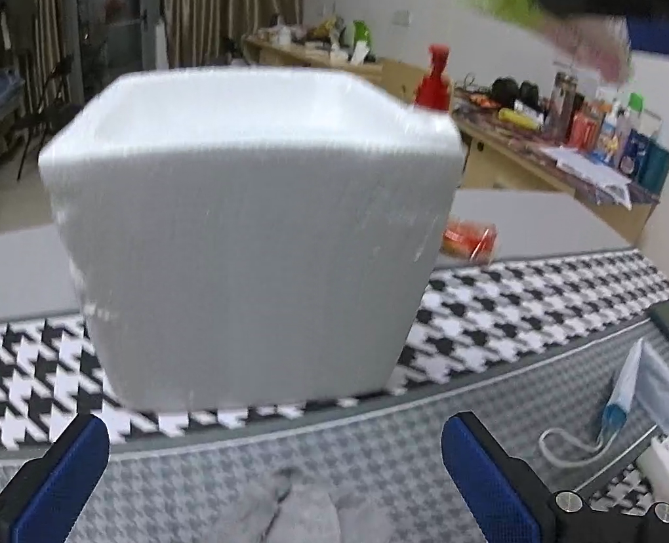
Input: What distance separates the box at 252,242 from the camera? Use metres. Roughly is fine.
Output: It's 0.16 metres away.
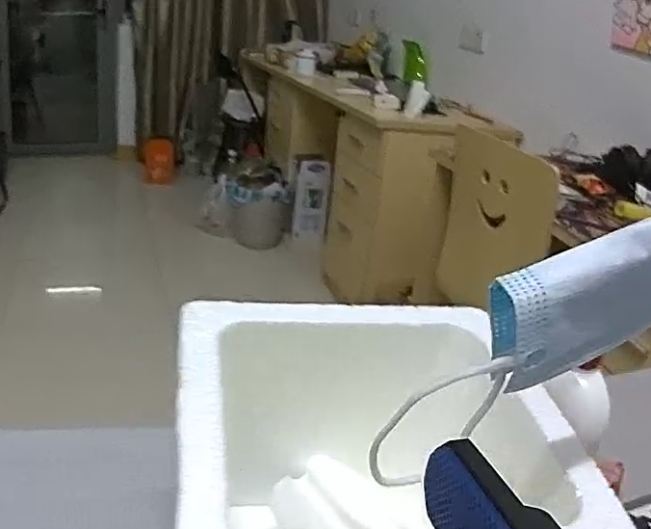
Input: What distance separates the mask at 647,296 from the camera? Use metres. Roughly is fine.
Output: It's 0.18 metres away.
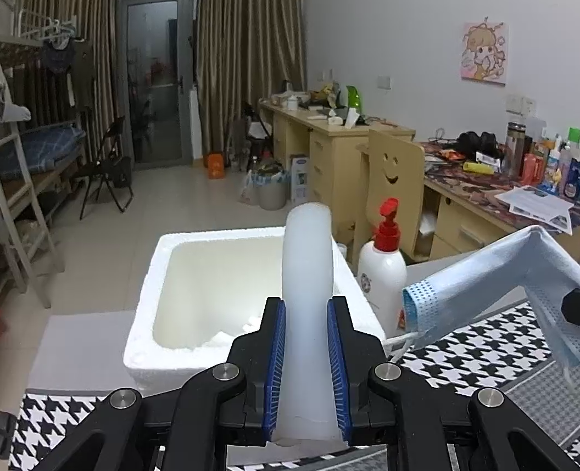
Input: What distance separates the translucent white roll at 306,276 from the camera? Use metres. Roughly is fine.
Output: It's 0.14 metres away.
